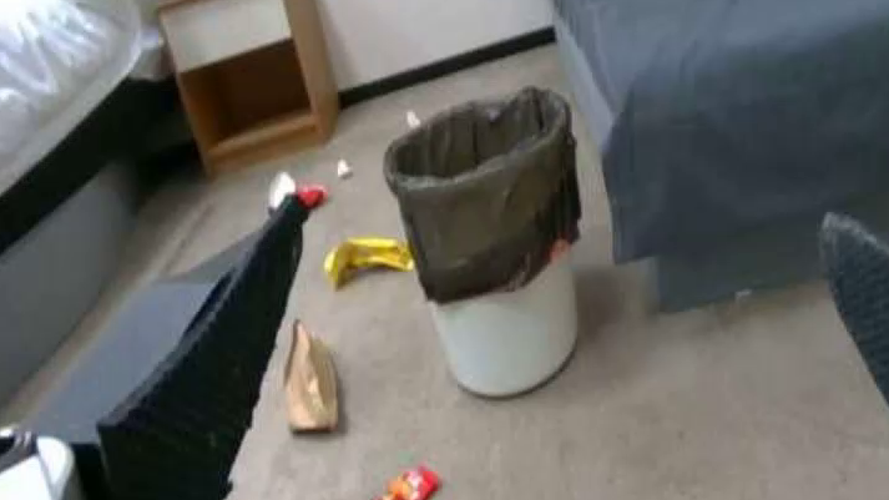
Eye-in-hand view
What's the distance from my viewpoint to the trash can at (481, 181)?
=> The trash can at (481, 181) sits about 0.69 m away.
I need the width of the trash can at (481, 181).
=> Best guess: 0.21 m.
